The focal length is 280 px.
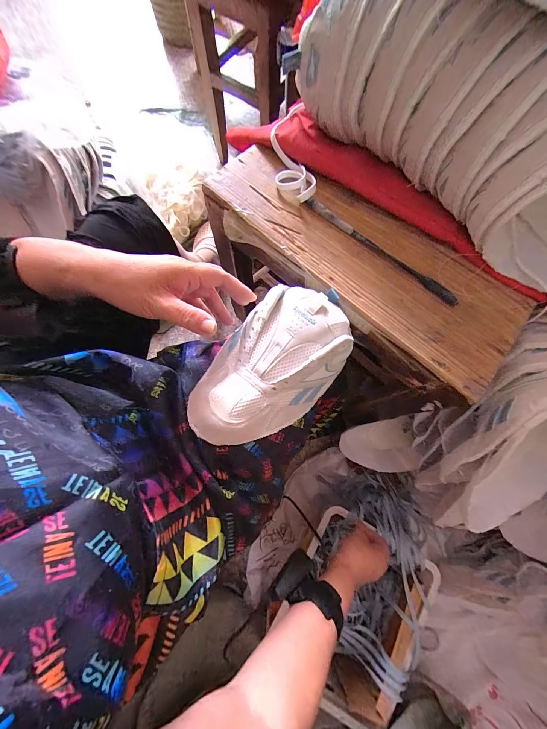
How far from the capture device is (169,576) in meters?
0.24

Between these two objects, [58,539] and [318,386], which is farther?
[318,386]

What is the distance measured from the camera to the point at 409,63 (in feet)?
0.91

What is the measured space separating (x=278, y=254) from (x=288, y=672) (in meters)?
0.46

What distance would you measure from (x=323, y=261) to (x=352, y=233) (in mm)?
53

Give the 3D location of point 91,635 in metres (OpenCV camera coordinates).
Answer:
(-0.095, 0.142, 0.145)

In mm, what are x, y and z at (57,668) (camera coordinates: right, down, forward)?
(-104, 146, 133)

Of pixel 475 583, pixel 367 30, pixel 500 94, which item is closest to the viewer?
pixel 500 94

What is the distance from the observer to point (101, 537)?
17.0 cm

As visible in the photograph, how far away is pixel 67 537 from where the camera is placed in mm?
160

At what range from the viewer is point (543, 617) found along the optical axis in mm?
431

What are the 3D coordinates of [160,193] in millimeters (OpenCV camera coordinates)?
(-318, -480, 780)

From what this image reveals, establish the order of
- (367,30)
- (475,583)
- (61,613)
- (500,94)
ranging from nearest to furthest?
(61,613)
(500,94)
(367,30)
(475,583)

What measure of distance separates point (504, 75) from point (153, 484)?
501 mm

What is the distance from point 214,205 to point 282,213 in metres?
0.10

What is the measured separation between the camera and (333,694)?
0.49 m

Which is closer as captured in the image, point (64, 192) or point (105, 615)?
point (105, 615)

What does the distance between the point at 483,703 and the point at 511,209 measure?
96.2 cm

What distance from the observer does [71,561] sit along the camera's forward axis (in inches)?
6.10

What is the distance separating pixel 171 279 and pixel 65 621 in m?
0.24

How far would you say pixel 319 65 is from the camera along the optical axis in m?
0.31

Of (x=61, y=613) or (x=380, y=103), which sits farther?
(x=380, y=103)

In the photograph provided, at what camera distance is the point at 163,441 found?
303 mm
